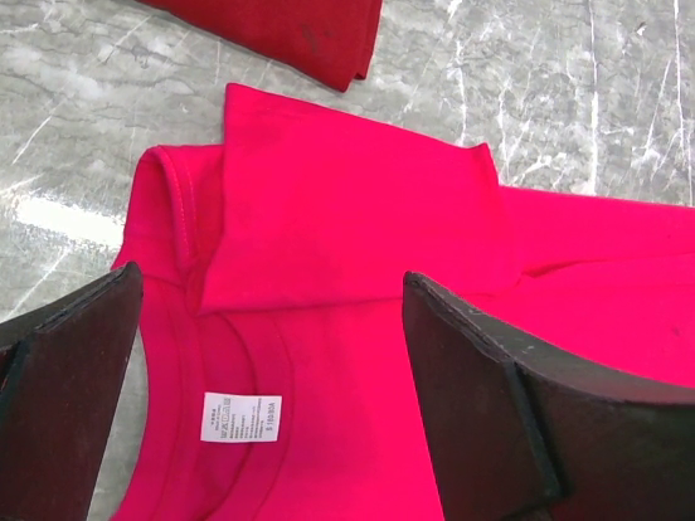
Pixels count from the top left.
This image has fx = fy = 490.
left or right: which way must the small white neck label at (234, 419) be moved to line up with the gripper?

right

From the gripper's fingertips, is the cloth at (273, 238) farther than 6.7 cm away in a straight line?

yep

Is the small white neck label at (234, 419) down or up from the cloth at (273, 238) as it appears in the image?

down

